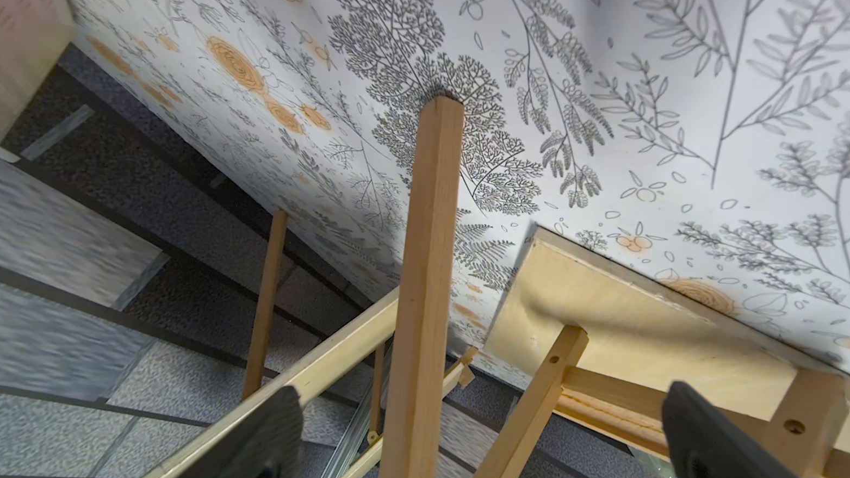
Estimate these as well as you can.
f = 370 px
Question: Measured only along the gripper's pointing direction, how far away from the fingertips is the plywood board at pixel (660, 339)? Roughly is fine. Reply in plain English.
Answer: Ignoring sideways offset, the plywood board at pixel (660, 339) is ahead of the fingertips along the gripper's axis by 5 in.

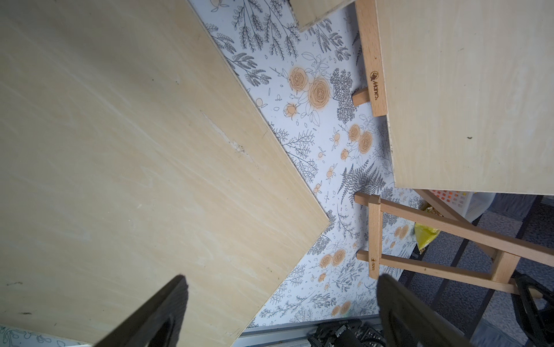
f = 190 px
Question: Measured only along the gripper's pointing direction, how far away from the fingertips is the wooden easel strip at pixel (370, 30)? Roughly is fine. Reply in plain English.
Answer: Ignoring sideways offset, the wooden easel strip at pixel (370, 30) is ahead of the fingertips along the gripper's axis by 9 in.

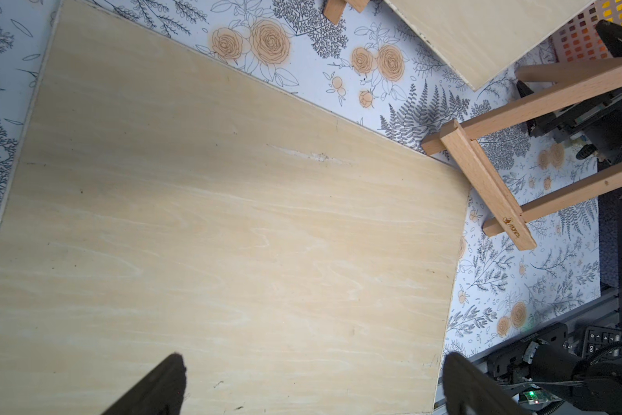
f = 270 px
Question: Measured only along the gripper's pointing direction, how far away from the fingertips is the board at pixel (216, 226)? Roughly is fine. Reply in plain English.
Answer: Ignoring sideways offset, the board at pixel (216, 226) is ahead of the fingertips along the gripper's axis by 6 in.

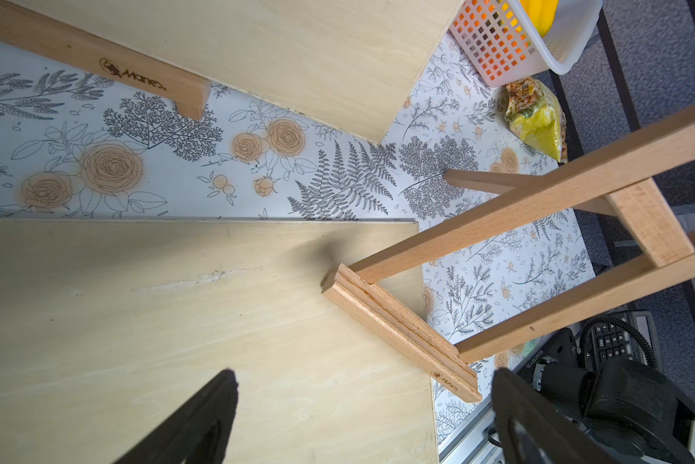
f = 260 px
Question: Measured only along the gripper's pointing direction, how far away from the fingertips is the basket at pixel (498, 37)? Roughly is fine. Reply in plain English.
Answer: Ignoring sideways offset, the basket at pixel (498, 37) is ahead of the fingertips along the gripper's axis by 15 in.

